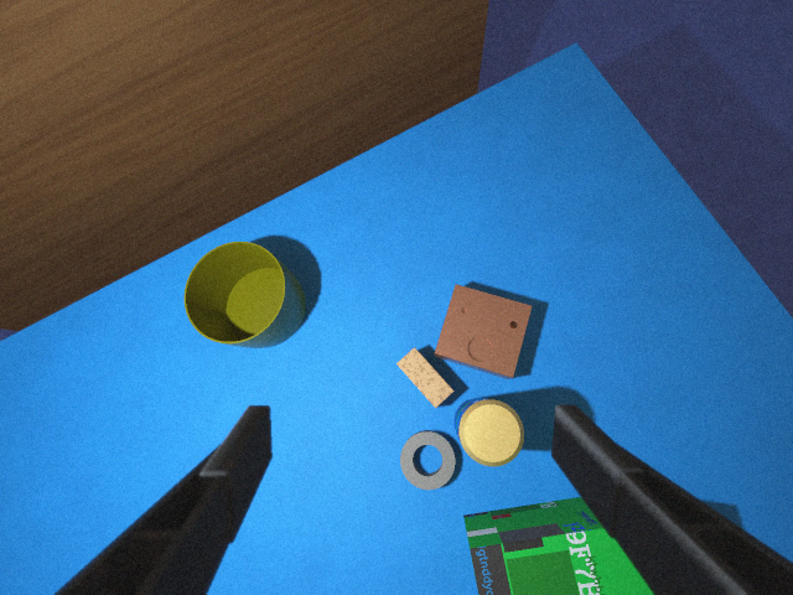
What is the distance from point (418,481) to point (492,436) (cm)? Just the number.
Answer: 14.4
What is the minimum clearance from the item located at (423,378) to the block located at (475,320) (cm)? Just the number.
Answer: 1.1
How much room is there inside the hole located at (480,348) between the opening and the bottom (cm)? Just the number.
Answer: 0.5
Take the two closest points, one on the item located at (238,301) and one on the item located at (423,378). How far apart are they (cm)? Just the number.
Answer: 12.9
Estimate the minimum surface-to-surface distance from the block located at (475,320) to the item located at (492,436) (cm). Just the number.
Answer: 2.9
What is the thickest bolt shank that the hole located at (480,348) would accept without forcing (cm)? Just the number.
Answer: 2.7
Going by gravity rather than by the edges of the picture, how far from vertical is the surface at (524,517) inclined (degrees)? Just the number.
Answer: 0
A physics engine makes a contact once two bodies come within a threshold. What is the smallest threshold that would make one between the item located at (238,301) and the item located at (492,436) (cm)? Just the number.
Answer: 20.8
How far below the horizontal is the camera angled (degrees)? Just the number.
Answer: 76
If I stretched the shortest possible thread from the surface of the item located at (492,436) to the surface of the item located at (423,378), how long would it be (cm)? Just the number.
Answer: 1.6
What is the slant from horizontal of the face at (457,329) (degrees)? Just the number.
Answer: 0
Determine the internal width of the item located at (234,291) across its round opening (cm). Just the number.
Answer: 10.7
